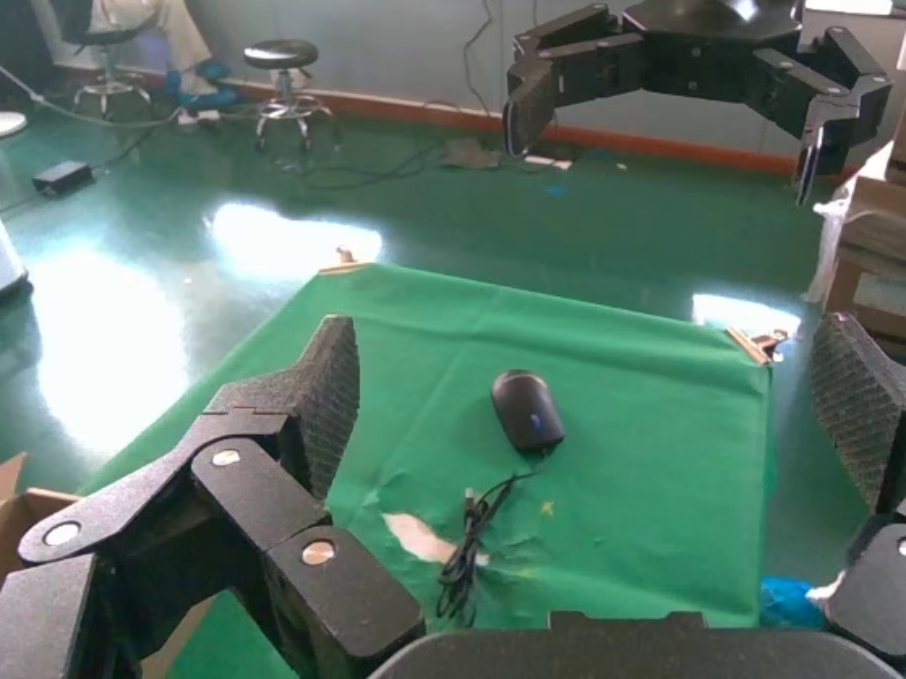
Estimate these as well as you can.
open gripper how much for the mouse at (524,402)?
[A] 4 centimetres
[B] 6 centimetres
[B] 6 centimetres
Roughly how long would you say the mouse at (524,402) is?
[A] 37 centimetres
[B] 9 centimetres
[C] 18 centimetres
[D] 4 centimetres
[B] 9 centimetres
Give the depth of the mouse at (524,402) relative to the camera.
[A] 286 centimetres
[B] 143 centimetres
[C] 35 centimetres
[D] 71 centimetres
[D] 71 centimetres
